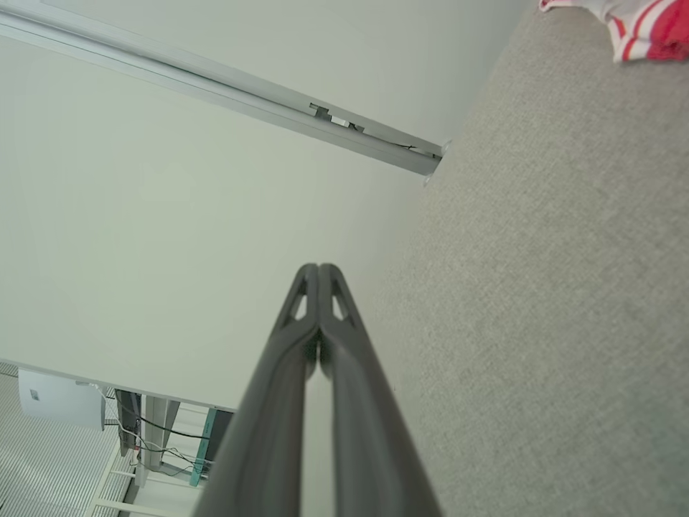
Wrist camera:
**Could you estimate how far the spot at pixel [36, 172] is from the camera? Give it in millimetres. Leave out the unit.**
662

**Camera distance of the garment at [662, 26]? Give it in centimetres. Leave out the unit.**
14.8

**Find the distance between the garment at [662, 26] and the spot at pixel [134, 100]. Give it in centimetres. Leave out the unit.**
70.0

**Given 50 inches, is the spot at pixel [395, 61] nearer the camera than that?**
Yes.

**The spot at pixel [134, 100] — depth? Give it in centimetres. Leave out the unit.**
59.4

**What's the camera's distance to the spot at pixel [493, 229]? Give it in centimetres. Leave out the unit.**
25.0

